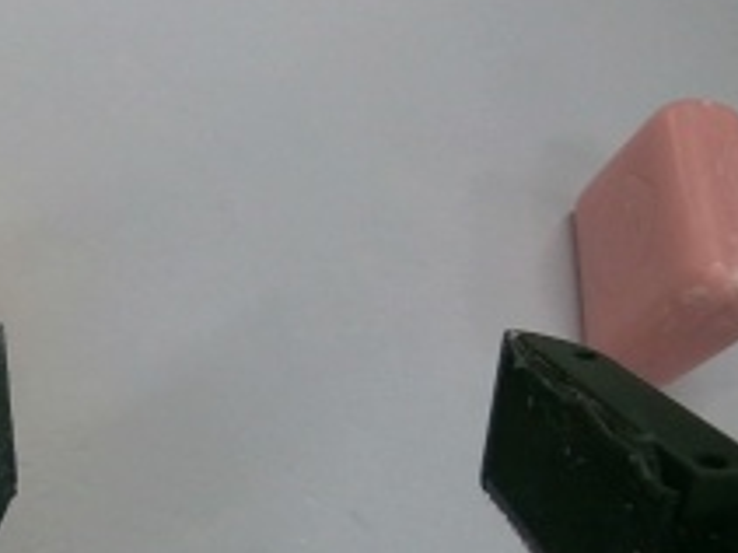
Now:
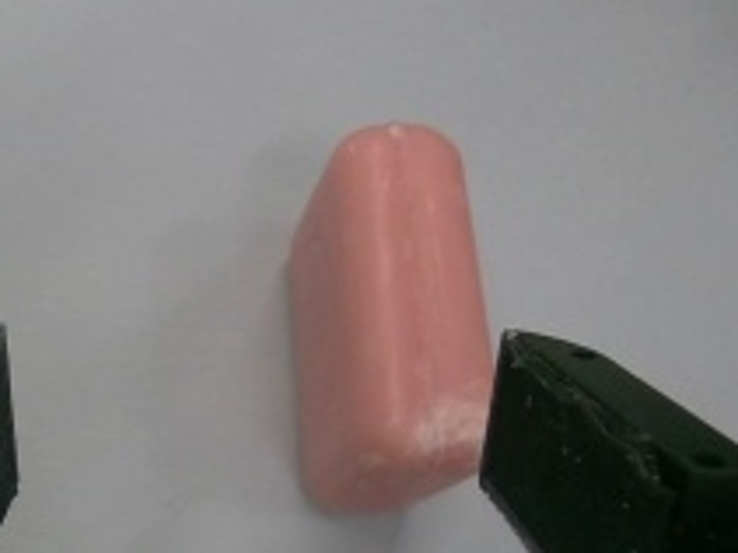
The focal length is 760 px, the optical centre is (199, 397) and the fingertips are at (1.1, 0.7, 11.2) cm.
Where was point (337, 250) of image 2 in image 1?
[657, 173]
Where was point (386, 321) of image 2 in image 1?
[706, 209]
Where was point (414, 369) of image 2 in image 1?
[729, 238]
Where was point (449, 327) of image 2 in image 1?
out of view
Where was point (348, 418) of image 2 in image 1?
[669, 268]
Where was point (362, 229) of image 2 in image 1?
[681, 158]
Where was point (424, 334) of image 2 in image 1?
[735, 221]
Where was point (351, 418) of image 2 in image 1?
[673, 269]
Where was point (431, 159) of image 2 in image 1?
[732, 126]
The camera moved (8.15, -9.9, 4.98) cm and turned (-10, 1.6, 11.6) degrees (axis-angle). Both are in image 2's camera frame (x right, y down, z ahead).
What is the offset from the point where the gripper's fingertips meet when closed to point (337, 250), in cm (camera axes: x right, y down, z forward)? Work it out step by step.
Same point in image 1: (657, 173)
Lens distortion: small
Without the rotation = (657, 173) rotated by (10, -1.6, -11.6) degrees = (593, -69)
Disparity in y = -69 - 250 = -319 px
Pixels from centre = -69 - 397 = -466 px
Depth = (focal length * move down - pixels from centre * move ahead) / disparity = (760 * (-9.9) - (-466) * 4.98) / (-319) = (-7524 - (-2320.68)) / (-319) = -5203.32 / (-319) = 16.3 cm
Right of the camera = (x - centre x) * depth / focal length = (337 - 199) * 16.3 / 760 = 3.0 cm
Down from the camera = (y - centre y) * depth / focal length = (250 - 397) * 16.3 / 760 = -3.2 cm
Offset = (right, down, depth) - fingertips = (3.0, -3.2, 16.3) - (1.1, 0.7, 11.2) = (1.9, -3.9, 5.1) cm
Between the fingers? no
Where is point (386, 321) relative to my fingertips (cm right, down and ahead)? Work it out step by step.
Same point in image 1: (706, 209)
Lens distortion: small
Without the rotation = (706, 209) rotated by (10, -1.6, -11.6) degrees = (647, -39)
Disparity in y = -39 - 321 = -360 px
Pixels from centre = -39 - 397 = -436 px
Depth = (focal length * move down - pixels from centre * move ahead) / disparity = (760 * (-9.9) - (-436) * 4.98) / (-360) = (-7524 - (-2171.28)) / (-360) = -5352.72 / (-360) = 14.9 cm
Right of the camera = (x - centre x) * depth / focal length = (386 - 199) * 14.9 / 760 = 3.7 cm
Down from the camera = (y - centre y) * depth / focal length = (321 - 397) * 14.9 / 760 = -1.5 cm
Offset = (right, down, depth) - fingertips = (3.7, -1.5, 14.9) - (1.1, 0.7, 11.2) = (2.6, -2.2, 3.7) cm
Between the fingers? no
